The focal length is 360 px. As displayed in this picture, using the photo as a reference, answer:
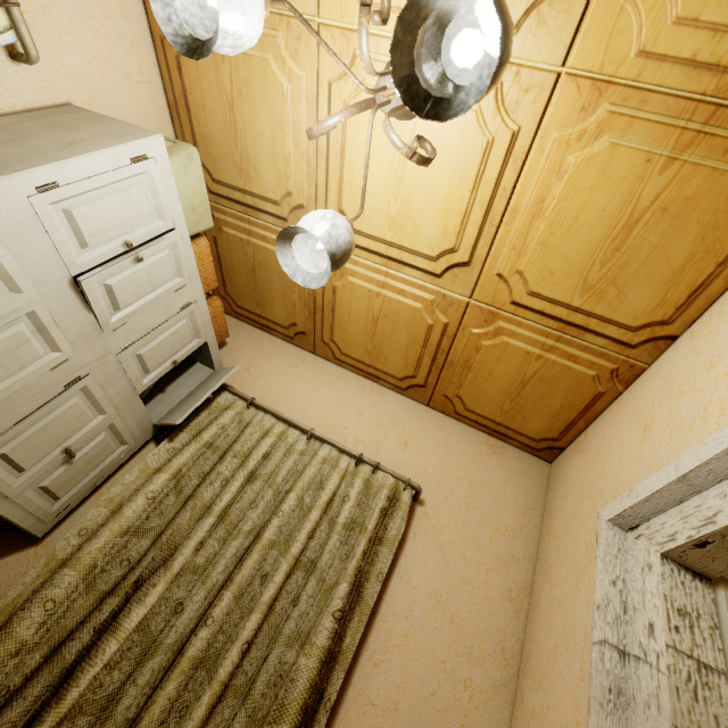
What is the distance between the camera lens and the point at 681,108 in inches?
39.5

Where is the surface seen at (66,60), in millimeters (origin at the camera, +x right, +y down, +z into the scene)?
(-1111, -1132, 1359)

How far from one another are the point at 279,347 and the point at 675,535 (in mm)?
2150

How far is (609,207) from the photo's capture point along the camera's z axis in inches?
48.0

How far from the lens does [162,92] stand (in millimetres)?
1714

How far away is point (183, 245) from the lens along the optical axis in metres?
1.55

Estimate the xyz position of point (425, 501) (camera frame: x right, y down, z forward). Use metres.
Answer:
(0.32, 0.70, 1.87)

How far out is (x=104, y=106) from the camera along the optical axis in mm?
1526

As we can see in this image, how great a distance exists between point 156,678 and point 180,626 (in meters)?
0.16

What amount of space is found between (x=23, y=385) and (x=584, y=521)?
6.94ft

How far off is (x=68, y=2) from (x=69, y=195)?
806mm

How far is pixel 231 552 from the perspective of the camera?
61.8 inches

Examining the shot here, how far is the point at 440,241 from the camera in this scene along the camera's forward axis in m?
1.56

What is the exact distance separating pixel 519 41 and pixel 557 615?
191 cm

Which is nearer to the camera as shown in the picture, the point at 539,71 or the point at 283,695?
the point at 539,71

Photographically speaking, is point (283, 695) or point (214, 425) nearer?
point (283, 695)

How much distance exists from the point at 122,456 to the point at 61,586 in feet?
1.80

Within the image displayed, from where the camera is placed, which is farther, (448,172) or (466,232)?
(466,232)

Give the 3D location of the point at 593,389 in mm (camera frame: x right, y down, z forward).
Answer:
(1056, 118, 1677)

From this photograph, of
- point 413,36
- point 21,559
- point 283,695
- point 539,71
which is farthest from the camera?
point 21,559

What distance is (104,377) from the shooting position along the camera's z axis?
1499 millimetres

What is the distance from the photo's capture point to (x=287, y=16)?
1.30m

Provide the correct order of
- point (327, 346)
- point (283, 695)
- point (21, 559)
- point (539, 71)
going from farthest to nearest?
point (327, 346) → point (21, 559) → point (283, 695) → point (539, 71)
